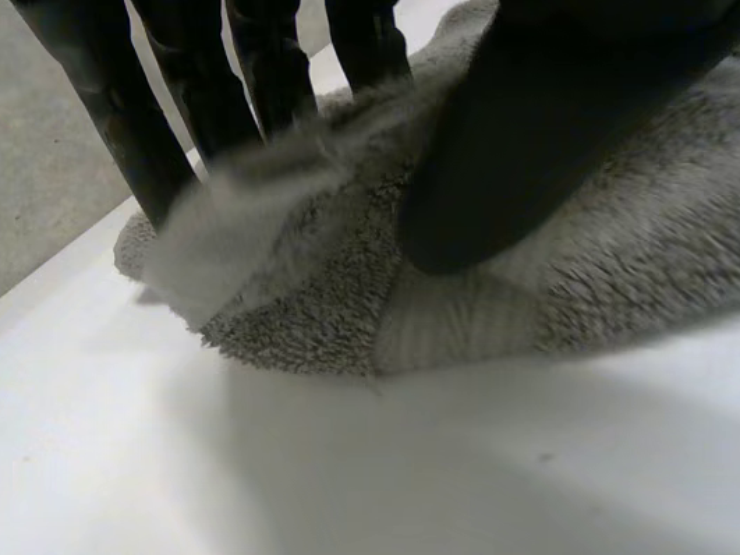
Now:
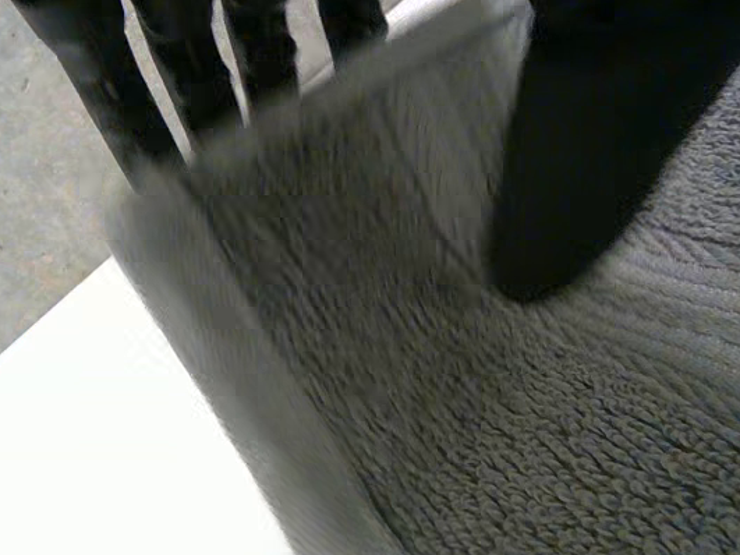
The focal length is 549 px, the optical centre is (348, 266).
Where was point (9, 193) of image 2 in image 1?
out of view
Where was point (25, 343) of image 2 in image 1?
out of view
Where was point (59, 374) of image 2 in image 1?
out of view
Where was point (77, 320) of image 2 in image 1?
out of view
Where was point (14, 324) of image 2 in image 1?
out of view
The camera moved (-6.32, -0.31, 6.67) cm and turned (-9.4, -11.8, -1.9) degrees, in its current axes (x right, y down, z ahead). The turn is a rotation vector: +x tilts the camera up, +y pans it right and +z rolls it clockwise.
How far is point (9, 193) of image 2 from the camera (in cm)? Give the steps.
In image 1: out of view, so can't triangulate
Depth ≈ 46.9 cm
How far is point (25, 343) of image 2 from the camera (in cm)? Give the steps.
In image 1: out of view, so can't triangulate
Depth ≈ 46.4 cm
